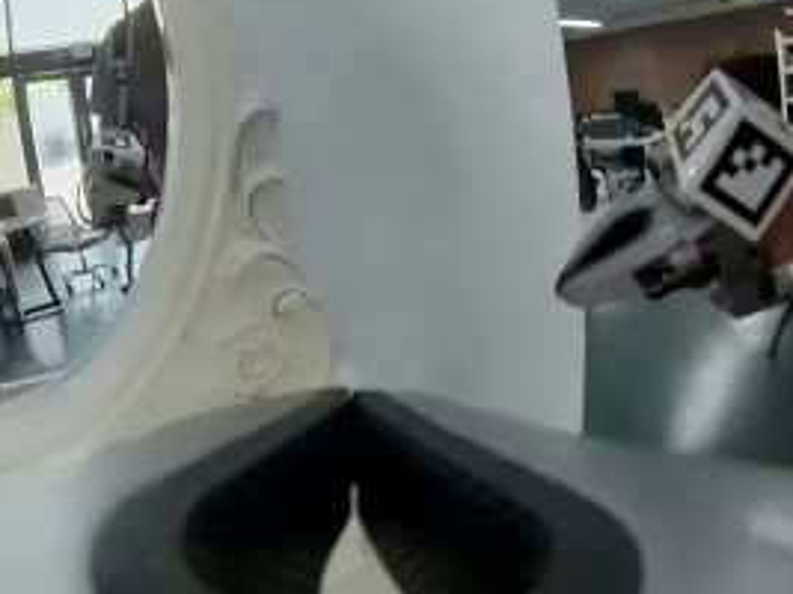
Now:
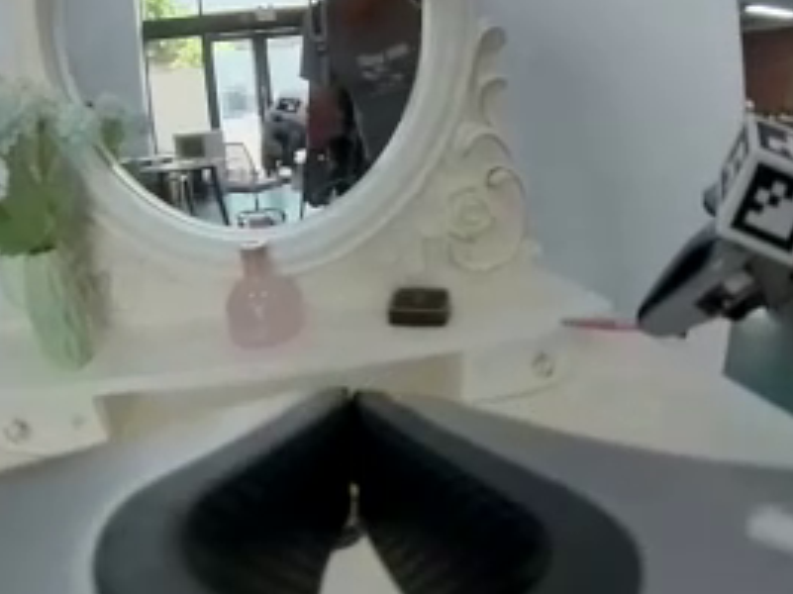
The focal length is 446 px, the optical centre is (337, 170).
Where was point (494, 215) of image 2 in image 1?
[287, 355]
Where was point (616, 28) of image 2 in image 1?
[427, 86]
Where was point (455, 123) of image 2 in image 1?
[216, 245]
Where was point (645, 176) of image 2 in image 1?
[474, 250]
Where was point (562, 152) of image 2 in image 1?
[372, 246]
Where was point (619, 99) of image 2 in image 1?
[435, 170]
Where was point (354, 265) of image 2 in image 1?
[112, 447]
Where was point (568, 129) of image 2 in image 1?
[377, 217]
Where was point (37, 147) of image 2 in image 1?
out of view
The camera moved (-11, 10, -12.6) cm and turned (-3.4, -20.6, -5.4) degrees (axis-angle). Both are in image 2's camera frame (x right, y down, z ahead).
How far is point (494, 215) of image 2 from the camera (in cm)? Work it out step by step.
Match in image 1: (287, 355)
Lens distortion: too large to triangulate
Depth ~ 55.1 cm
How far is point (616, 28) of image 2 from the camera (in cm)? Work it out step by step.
Match in image 1: (427, 86)
Lens distortion: too large to triangulate
Depth ~ 61.2 cm
